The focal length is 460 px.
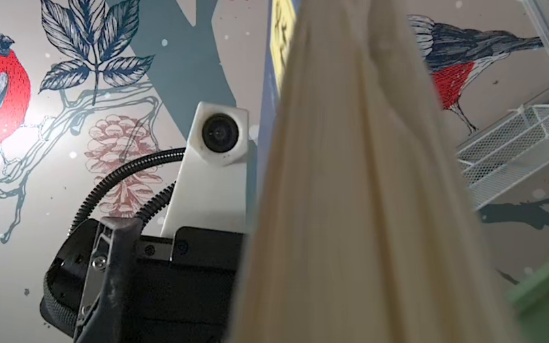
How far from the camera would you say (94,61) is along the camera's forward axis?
2.238ft

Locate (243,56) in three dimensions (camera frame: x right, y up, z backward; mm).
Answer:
(-43, 160, -681)

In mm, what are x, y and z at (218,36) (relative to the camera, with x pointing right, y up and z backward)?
(-80, 187, -679)

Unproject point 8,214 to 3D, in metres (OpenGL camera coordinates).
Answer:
(-0.382, -0.058, -0.695)

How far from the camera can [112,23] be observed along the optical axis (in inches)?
26.70

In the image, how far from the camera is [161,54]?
681 mm

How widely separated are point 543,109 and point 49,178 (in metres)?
0.713

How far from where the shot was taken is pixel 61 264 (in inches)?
12.67

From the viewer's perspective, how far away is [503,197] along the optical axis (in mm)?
687

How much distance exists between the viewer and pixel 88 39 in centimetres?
68.0

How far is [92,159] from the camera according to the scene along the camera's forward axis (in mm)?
691

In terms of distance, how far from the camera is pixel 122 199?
689 millimetres

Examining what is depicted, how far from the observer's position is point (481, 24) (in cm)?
67.0
